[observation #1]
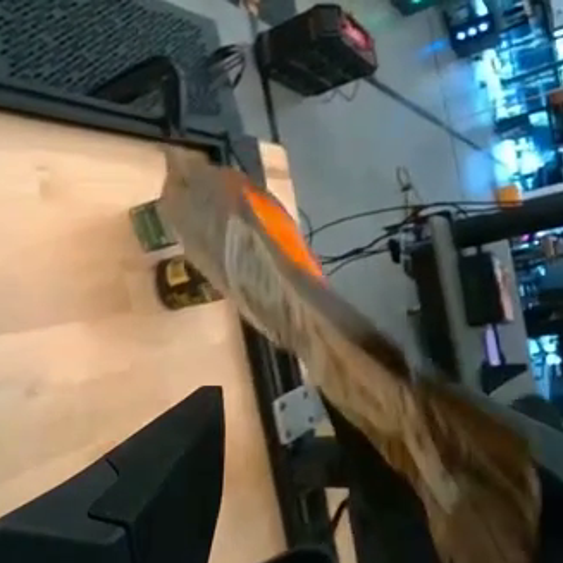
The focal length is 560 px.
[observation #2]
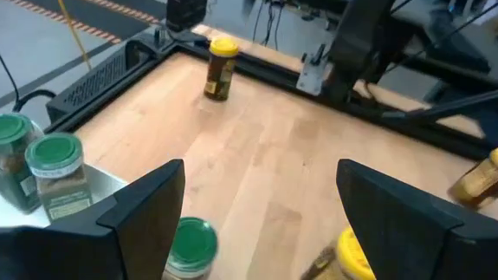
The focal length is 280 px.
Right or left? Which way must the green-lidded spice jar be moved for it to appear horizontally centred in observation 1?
right

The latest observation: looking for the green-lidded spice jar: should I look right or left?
left

